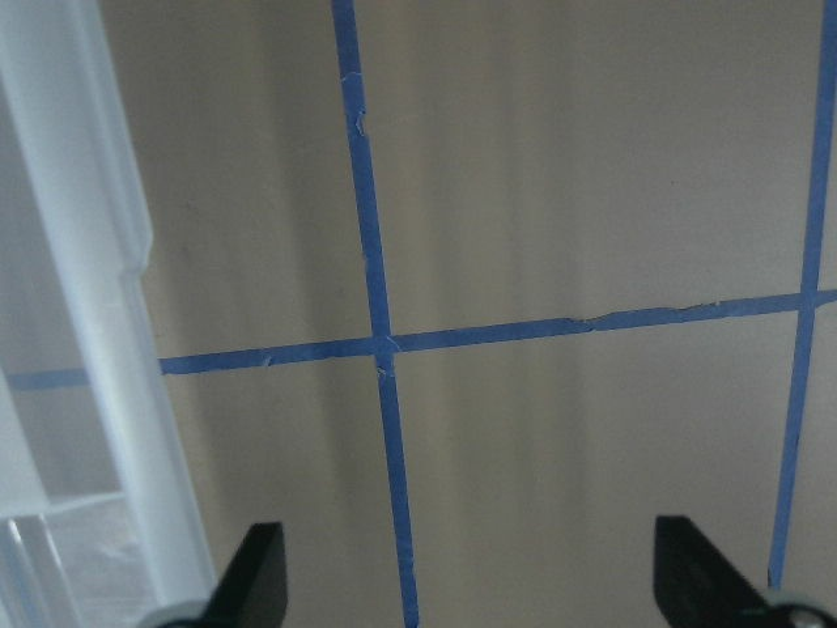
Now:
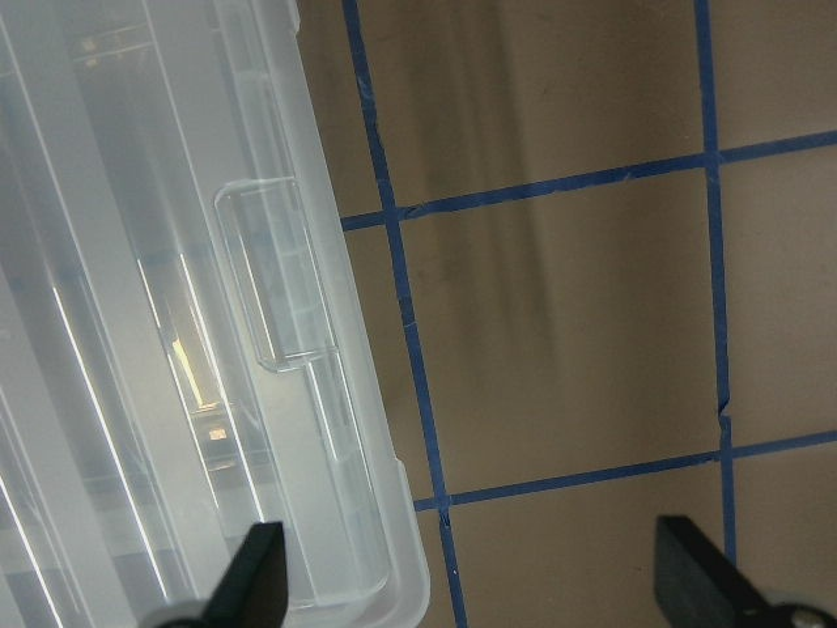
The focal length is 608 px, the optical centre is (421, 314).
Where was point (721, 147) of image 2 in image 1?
[394, 332]
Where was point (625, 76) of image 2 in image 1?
[256, 232]
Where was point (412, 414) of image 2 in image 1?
out of view
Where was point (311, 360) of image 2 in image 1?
out of view
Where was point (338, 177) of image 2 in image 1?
out of view
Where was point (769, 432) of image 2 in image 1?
out of view
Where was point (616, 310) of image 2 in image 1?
[264, 519]
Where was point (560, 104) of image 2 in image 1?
[164, 261]
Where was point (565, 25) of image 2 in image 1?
[162, 157]
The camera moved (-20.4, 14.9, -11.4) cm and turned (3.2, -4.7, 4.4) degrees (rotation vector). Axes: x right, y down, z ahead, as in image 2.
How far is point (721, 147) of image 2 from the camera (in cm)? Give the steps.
Same point in image 1: (394, 332)
Lens distortion: small
Corrected for the turn = (394, 332) rotated by (-3.2, 4.7, -4.4) degrees = (447, 366)
Disparity in x = 447 − 721 = -274 px
Pixels from centre = 447 − 421 = 26 px
Depth = (focal length × move right − pixels from centre × move ahead) ÷ disparity = (608 × (-20.4) − 26 × (-11.4)) ÷ (-274) = (-12403.2 − (-296.4)) ÷ (-274) = -12106.8 ÷ (-274) = 44.2 cm
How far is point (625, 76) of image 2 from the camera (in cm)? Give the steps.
Same point in image 1: (256, 232)
Lens distortion: small
Corrected for the turn = (256, 232) rotated by (-3.2, 4.7, -4.4) degrees = (305, 278)
Disparity in x = 305 − 625 = -320 px
Pixels from centre = 305 − 421 = -116 px
Depth = (focal length × move right − pixels from centre × move ahead) ÷ disparity = (608 × (-20.4) − (-116) × (-11.4)) ÷ (-320) = (-12403.2 − 1322.4) ÷ (-320) = -13725.6 ÷ (-320) = 42.9 cm
